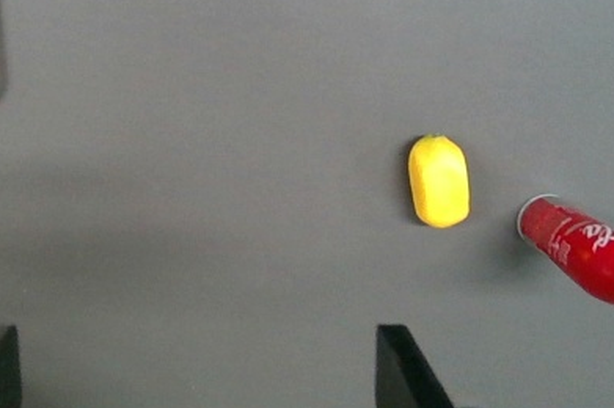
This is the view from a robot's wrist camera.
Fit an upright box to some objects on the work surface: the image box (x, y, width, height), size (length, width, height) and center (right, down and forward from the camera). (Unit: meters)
- yellow block: [408, 135, 62, 93], [0.073, 0.043, 0.051], [0.109, -0.023, 0.545] m

